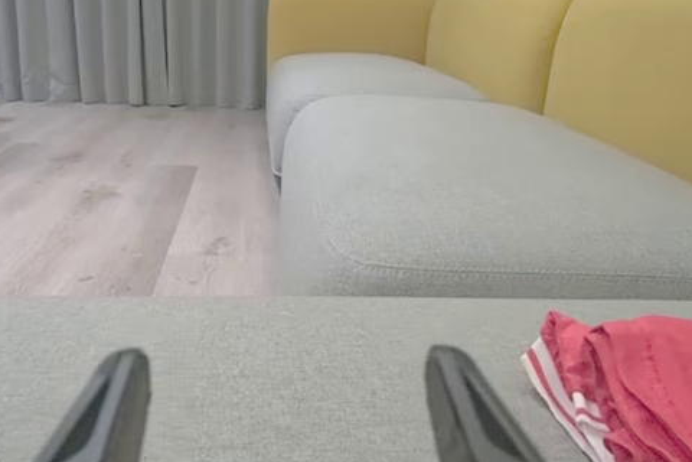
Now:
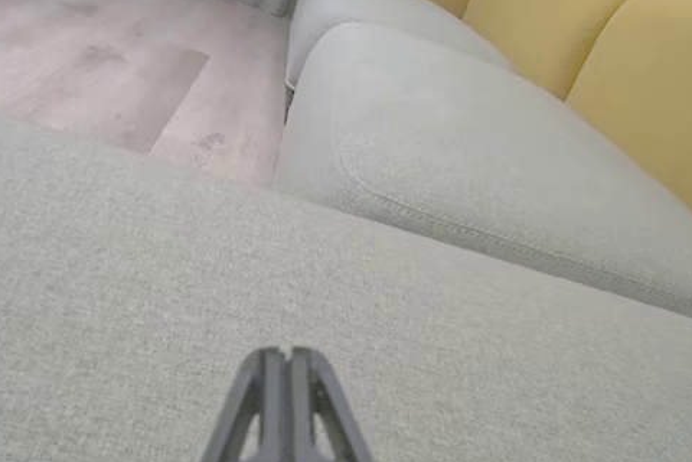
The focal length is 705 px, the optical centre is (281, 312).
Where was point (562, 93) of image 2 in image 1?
[538, 106]
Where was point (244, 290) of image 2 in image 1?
[235, 416]
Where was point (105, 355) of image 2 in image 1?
out of view
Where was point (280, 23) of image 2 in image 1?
[257, 116]
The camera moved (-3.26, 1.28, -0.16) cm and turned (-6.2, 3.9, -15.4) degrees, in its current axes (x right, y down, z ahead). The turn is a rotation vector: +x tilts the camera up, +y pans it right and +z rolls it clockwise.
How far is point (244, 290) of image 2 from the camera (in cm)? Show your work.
Same point in image 1: (235, 416)
Lens distortion: small
Without the rotation = (235, 416) rotated by (6.2, -3.9, 15.4) degrees = (172, 318)
Disparity in x = 172 - 244 = -72 px
Pixels from centre = 172 - 281 = -109 px
Depth = (focal length * move right - pixels from centre * move ahead) / disparity = (705 * (-3.26) - (-109) * (-0.16)) / (-72) = (-2298.3 - 17.44) / (-72) = -2315.74 / (-72) = 32.2 cm
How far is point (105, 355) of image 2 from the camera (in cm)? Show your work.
Same point in image 1: out of view, so can't triangulate
Depth ~ 25.6 cm
